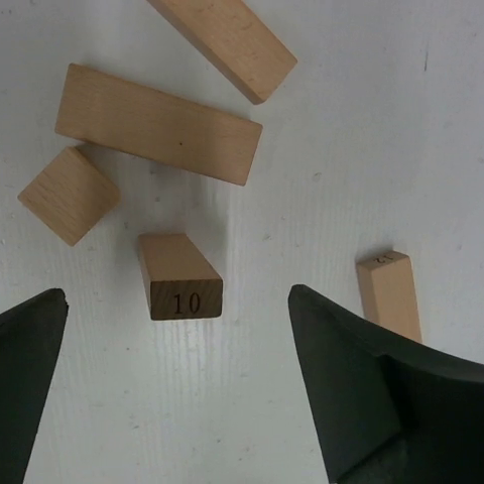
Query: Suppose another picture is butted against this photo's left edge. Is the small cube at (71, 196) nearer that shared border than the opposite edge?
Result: yes
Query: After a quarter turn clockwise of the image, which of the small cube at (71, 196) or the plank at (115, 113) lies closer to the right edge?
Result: the plank
